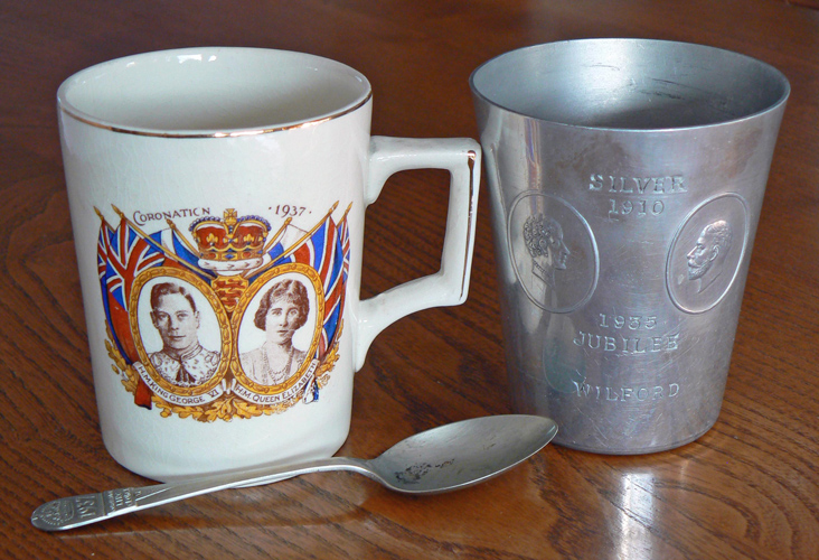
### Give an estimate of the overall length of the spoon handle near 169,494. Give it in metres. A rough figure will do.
About 0.09 metres.

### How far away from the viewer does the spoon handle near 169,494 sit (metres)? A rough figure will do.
About 0.36 metres.

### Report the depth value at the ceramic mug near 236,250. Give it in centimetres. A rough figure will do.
About 35 centimetres.

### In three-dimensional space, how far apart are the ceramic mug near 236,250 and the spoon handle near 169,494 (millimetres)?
About 64 millimetres.

